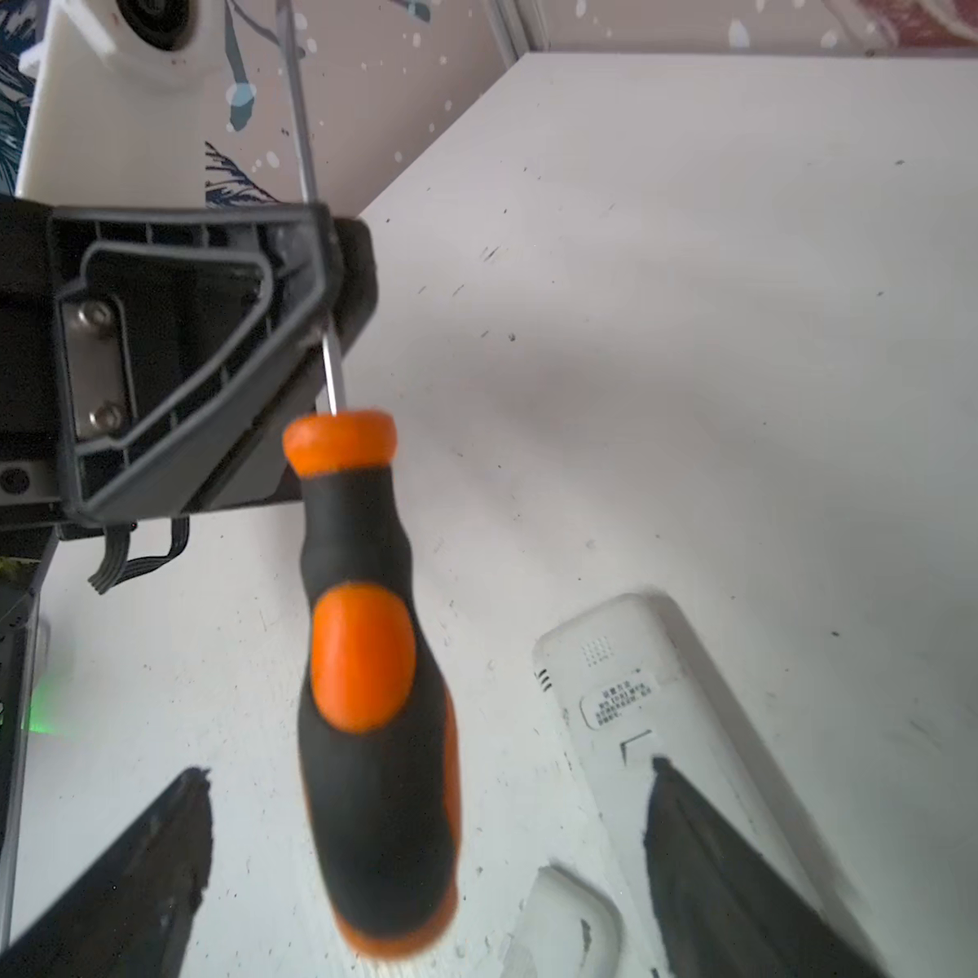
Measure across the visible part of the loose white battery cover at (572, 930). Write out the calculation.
Real size ≈ 3.4 cm
Endpoints: (518, 919), (623, 941)
Size in pixels = √((623 - 518)² + (941 - 919)²) = 107 px
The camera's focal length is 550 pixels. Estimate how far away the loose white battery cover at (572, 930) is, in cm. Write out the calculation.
Depth = focal length × real size / size in pixels = 550 × 3.4 / 107 = 17.5 cm
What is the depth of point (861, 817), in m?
0.17
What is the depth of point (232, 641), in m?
0.35
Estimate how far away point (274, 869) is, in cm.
25.6
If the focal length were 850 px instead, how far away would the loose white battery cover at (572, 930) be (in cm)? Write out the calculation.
Depth = focal length × real size / size in pixels = 850 × 3.4 / 107 = 27.0 cm
